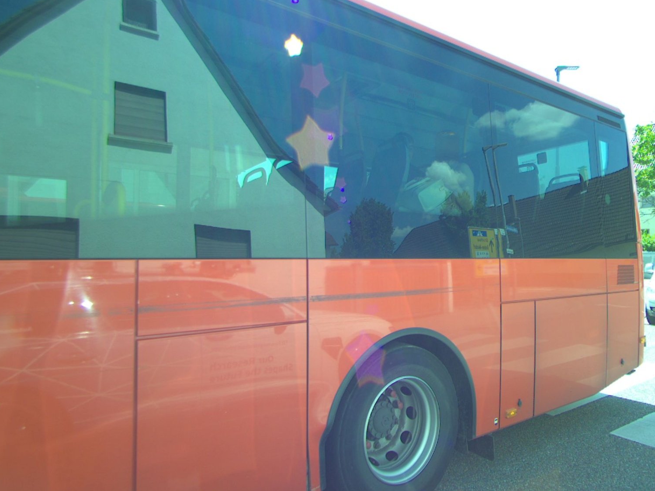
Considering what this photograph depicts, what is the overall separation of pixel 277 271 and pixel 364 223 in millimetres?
567

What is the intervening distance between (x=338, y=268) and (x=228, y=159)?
751 millimetres

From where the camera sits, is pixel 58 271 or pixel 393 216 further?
pixel 393 216

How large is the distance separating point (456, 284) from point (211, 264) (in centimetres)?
157

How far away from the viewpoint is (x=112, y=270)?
1656 mm

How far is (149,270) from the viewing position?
5.65 feet

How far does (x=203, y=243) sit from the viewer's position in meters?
1.93

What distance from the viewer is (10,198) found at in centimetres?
155

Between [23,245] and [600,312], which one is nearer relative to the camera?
[23,245]

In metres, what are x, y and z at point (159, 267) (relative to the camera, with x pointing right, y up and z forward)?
(-0.66, -0.08, 1.74)

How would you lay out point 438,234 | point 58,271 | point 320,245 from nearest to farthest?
1. point 58,271
2. point 320,245
3. point 438,234

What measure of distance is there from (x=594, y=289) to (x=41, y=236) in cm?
398

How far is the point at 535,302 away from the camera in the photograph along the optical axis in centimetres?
315

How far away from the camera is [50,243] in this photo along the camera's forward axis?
1623 mm

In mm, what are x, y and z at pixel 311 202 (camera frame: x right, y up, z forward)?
(-81, 216, 2284)

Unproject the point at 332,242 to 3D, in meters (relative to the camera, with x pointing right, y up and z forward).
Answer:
(0.03, 0.02, 2.20)

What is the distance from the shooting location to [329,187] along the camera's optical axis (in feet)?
7.71

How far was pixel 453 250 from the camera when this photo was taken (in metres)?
2.75

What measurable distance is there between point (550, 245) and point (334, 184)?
209 centimetres

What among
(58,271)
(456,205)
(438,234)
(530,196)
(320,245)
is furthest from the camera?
(530,196)

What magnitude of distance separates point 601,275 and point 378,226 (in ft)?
8.11

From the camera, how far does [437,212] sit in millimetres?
2802
